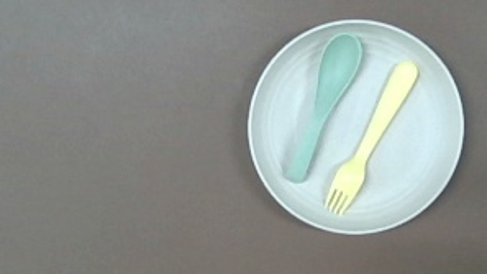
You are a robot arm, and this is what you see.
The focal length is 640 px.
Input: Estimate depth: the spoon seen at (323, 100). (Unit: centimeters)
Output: I'd say 60.0 cm.
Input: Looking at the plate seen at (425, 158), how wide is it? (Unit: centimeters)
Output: Probably around 20.3 cm.
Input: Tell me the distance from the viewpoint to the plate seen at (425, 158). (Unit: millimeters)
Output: About 611 mm from the camera.
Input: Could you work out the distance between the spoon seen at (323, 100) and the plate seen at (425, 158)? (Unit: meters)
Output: Just about 0.113 m.
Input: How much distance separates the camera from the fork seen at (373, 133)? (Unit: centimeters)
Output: I'd estimate 60.6 cm.
